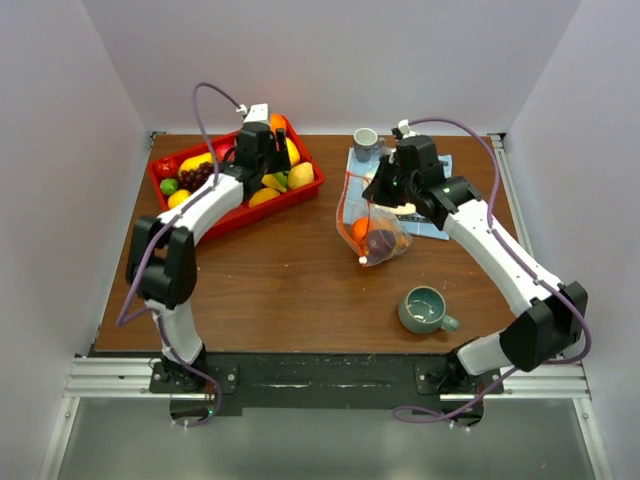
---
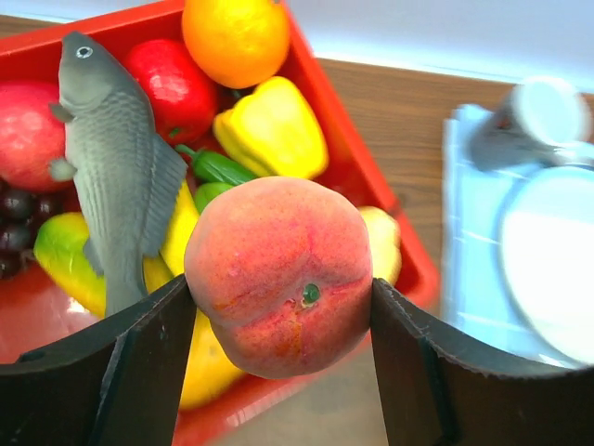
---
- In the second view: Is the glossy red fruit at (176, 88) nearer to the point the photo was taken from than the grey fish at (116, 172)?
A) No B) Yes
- A)
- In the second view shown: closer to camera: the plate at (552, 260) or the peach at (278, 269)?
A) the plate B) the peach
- B)
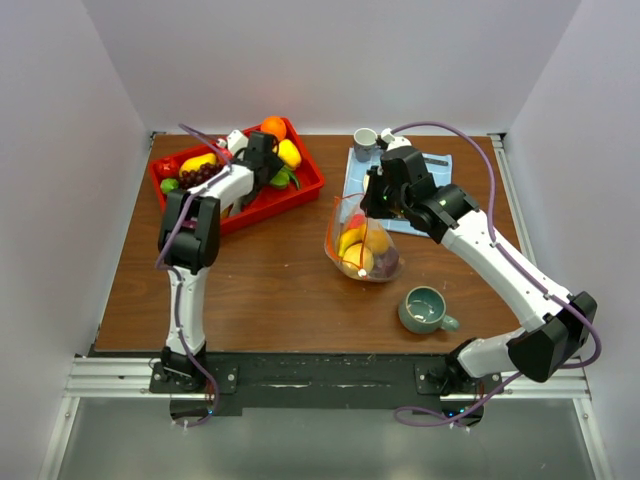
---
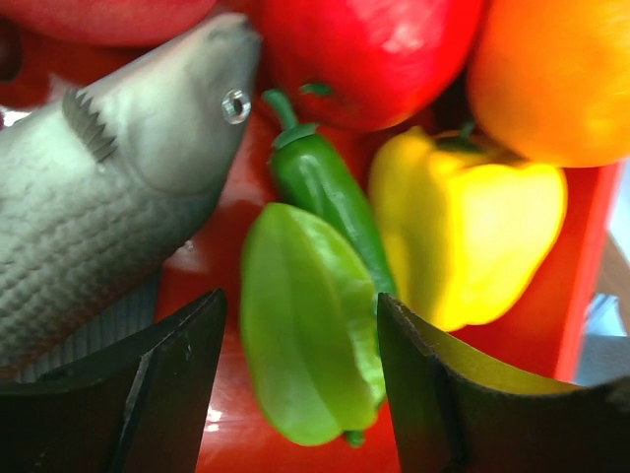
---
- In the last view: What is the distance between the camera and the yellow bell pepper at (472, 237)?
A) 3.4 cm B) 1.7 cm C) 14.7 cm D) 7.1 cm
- C)
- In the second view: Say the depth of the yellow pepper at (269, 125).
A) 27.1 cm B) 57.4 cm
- A)
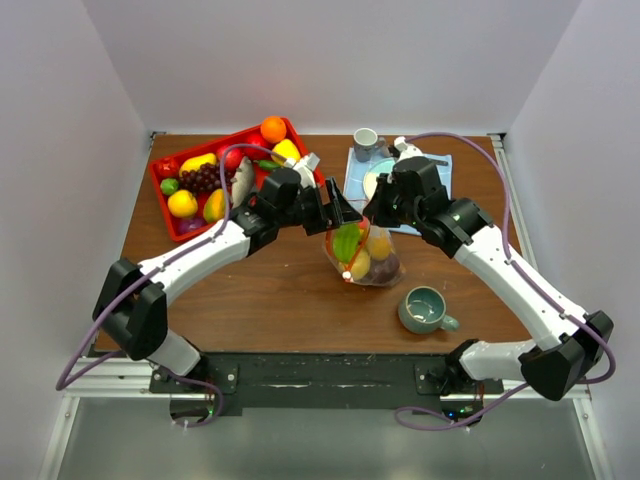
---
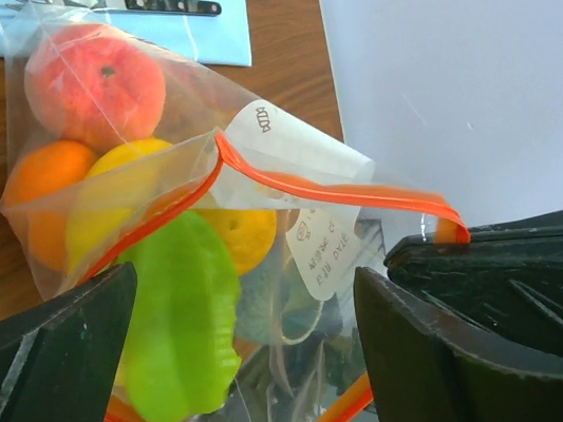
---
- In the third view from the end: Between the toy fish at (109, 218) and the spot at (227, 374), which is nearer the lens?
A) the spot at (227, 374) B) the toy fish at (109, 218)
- B)
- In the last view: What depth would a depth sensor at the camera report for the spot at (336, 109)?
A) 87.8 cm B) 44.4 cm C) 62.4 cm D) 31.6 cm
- C)
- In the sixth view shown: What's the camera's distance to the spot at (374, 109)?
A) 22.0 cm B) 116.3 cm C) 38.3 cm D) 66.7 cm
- D)
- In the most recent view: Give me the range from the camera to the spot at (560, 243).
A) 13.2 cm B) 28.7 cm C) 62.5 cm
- A)
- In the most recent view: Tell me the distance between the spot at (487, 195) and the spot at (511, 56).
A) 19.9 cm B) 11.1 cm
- A)
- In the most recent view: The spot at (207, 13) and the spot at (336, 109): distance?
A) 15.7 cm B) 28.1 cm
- B)
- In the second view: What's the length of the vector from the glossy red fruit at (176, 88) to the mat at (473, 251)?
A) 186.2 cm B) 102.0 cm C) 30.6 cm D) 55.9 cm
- C)
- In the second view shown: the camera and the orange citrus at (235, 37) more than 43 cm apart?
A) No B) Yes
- A)
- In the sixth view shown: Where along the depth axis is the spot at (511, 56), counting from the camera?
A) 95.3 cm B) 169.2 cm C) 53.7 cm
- C)
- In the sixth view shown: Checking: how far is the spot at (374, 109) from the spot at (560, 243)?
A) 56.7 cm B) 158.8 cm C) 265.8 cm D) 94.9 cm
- A)
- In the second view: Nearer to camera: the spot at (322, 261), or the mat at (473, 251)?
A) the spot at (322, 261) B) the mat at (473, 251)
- A)
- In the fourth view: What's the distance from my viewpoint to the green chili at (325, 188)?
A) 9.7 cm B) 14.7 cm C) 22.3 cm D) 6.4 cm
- B)
